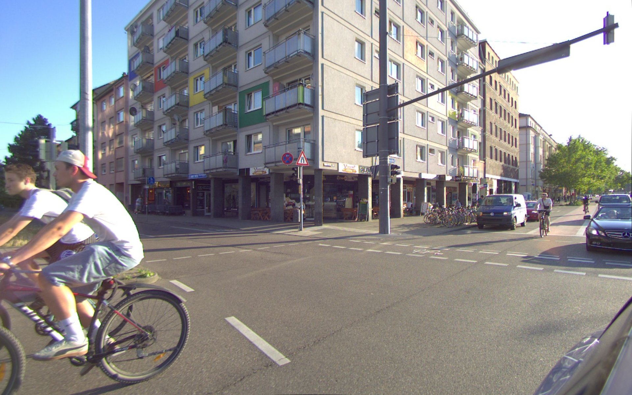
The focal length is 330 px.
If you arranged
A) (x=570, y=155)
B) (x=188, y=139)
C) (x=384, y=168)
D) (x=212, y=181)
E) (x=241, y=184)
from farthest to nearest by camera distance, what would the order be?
(x=570, y=155)
(x=188, y=139)
(x=212, y=181)
(x=241, y=184)
(x=384, y=168)

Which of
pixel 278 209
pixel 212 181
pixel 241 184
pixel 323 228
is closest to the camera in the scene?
pixel 323 228

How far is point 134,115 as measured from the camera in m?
35.0

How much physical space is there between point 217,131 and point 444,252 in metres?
19.2

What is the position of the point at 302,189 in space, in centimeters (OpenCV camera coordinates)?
(-70, -29, 2511)

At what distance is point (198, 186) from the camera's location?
28769 millimetres

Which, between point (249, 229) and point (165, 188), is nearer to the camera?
point (249, 229)

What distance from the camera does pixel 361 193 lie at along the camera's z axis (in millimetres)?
22065

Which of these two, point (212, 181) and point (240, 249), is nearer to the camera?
point (240, 249)

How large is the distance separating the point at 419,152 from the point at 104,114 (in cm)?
4206

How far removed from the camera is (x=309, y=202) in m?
23.0

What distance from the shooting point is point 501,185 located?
47404 millimetres

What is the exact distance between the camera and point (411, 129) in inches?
1017

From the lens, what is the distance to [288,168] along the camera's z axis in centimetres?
1957

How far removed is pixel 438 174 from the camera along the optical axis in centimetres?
2970

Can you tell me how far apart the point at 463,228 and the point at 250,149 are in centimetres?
1413

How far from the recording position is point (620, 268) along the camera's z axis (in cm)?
689

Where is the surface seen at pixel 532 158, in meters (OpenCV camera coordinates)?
(43.96, -6.80, 65.19)

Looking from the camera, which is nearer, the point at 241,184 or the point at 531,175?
the point at 241,184

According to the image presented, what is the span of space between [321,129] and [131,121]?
95.8 feet

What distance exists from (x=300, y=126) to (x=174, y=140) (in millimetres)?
13386

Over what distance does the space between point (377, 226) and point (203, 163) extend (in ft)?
46.8

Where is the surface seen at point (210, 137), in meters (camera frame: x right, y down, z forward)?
(-7.98, -4.29, 25.67)
